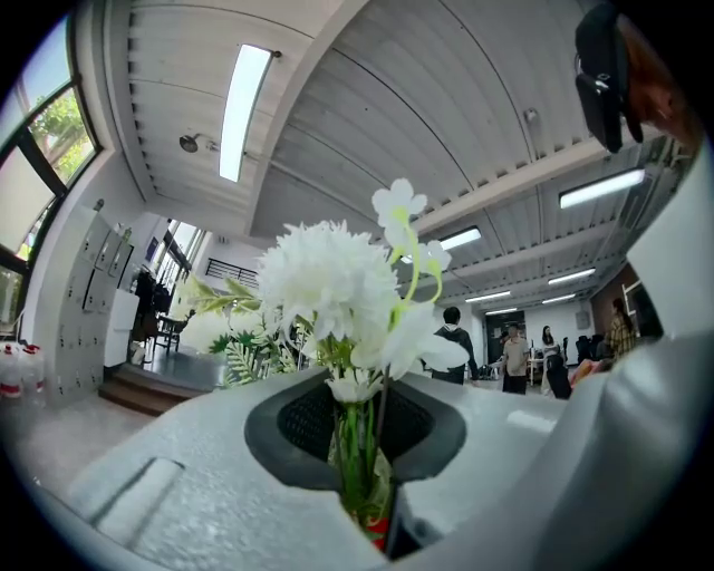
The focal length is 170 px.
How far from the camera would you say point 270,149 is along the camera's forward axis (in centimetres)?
116.6

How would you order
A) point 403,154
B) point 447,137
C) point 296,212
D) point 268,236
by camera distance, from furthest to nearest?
point 268,236, point 296,212, point 403,154, point 447,137

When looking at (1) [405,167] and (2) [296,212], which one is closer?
(1) [405,167]

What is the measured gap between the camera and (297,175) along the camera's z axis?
163.7 cm

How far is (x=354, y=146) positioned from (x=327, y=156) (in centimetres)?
28.9

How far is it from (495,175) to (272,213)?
2868 millimetres

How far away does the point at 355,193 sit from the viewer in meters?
1.88

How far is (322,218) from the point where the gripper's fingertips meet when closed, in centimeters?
247.9

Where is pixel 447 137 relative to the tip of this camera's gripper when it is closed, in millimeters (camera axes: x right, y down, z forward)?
(816, -1318, 968)

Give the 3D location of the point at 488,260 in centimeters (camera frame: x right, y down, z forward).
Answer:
(273.1, -45.5, 286.9)

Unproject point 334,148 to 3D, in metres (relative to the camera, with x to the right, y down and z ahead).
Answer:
(-0.180, -1.273, 1.347)

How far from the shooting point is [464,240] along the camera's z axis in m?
1.84

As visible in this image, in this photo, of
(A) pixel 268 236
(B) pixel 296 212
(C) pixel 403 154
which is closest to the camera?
(C) pixel 403 154

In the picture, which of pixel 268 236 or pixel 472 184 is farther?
pixel 268 236

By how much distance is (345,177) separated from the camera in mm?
1671

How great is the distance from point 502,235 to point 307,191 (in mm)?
2980

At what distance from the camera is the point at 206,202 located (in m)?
1.99

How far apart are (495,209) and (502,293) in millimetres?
2826

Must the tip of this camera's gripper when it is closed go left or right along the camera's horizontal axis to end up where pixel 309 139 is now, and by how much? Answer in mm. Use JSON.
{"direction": "left", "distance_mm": 411}

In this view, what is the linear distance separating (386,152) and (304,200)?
1171 millimetres

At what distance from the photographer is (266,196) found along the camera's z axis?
6.364ft

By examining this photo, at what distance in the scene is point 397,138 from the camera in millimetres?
1192

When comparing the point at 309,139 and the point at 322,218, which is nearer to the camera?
the point at 309,139

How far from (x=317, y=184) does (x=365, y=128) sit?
32.62 inches

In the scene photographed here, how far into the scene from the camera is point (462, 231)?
1.76 m

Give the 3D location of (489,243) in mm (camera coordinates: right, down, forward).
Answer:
(2332, -673, 2396)
